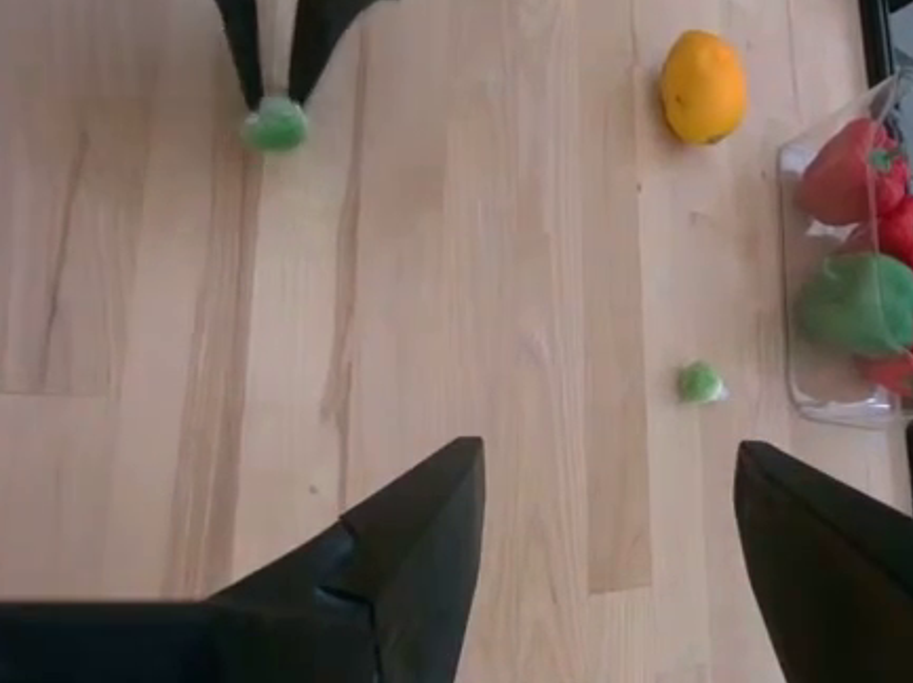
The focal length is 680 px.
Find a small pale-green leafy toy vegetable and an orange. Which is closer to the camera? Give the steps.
Small pale-green leafy toy vegetable: pixel (279, 123), depth ≈ 30.8 cm
Orange: pixel (705, 100), depth ≈ 45.4 cm
Comparison: 30.8 < 45.4
Answer: small pale-green leafy toy vegetable
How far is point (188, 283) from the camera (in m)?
0.297
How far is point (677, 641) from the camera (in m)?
0.418
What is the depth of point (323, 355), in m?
0.326
